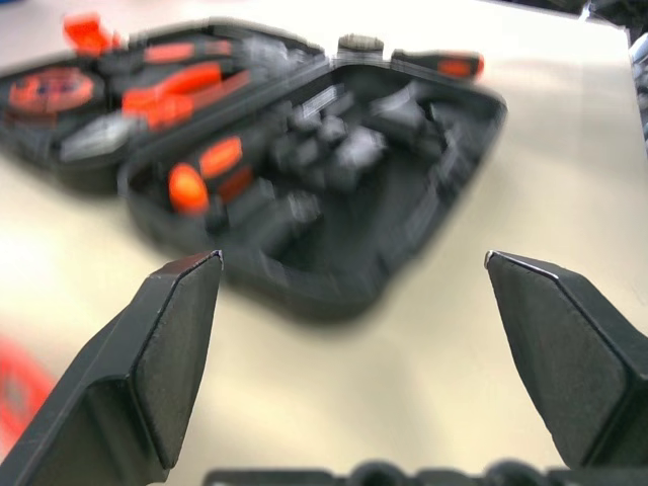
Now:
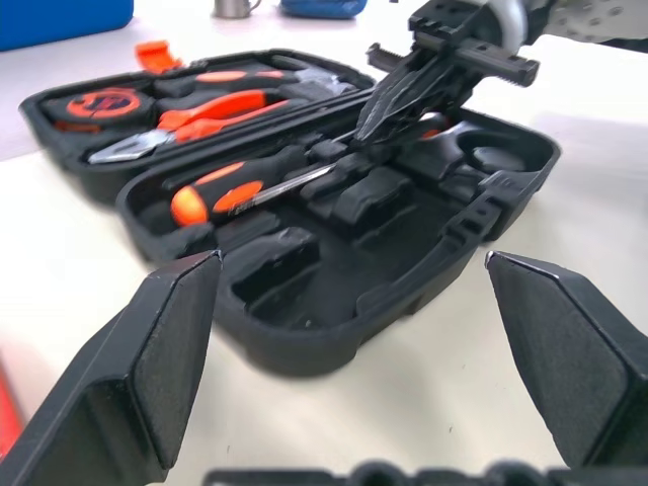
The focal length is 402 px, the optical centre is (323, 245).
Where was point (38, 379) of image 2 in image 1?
hidden
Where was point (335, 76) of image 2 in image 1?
[282, 43]
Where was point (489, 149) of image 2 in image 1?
[442, 104]
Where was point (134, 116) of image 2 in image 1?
[91, 99]
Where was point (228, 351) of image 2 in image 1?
[269, 317]
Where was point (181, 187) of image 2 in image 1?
[172, 169]
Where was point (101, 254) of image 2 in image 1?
[106, 245]
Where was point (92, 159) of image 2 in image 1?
[65, 148]
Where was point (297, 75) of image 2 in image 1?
[245, 44]
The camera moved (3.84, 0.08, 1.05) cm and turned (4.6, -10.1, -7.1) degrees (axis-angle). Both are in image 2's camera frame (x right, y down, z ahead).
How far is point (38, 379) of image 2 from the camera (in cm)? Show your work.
Match in image 1: hidden, so can't triangulate
Estimated depth ≈ 13.7 cm
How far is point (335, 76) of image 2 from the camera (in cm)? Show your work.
Match in image 1: (282, 43)
Lens distortion: small
Corrected for the turn = (282, 43) rotated by (-4.6, 10.1, 7.1) degrees = (376, 82)
Disparity in x = 376 − 335 = 41 px
Pixels from centre = 376 − 323 = 53 px
Depth = (focal length × move right − pixels from centre × move ahead) ÷ disparity = (402 × 3.84 − 53 × 1.05) ÷ 41 = (1543.68 − 55.65) ÷ 41 = 1488.03 ÷ 41 = 36.3 cm
